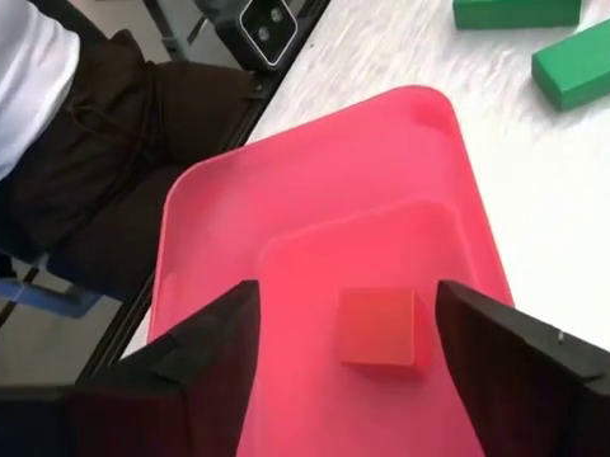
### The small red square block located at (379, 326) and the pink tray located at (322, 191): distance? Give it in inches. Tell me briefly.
It comes to 3.0 inches.

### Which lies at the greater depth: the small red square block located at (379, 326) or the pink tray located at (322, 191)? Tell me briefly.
My answer is the pink tray.

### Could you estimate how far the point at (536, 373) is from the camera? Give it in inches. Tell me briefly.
It's about 2.6 inches away.

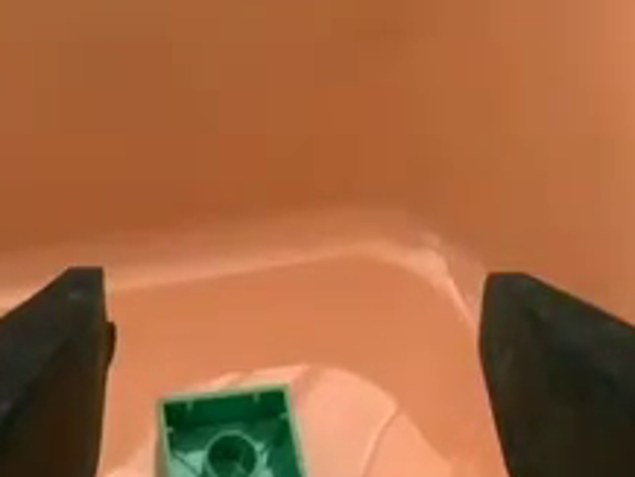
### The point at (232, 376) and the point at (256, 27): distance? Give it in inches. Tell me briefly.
It comes to 3.7 inches.

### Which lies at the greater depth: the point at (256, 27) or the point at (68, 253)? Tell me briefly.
My answer is the point at (68, 253).

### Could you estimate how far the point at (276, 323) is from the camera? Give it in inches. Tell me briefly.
It's about 10.6 inches away.

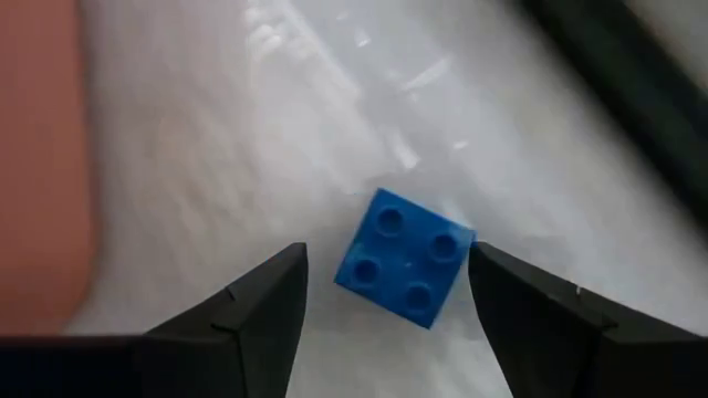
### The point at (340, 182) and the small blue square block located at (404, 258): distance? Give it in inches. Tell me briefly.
It comes to 1.5 inches.

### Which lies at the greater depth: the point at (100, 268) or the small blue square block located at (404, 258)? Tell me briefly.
My answer is the point at (100, 268).

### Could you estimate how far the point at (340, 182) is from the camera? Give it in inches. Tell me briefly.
It's about 4.9 inches away.

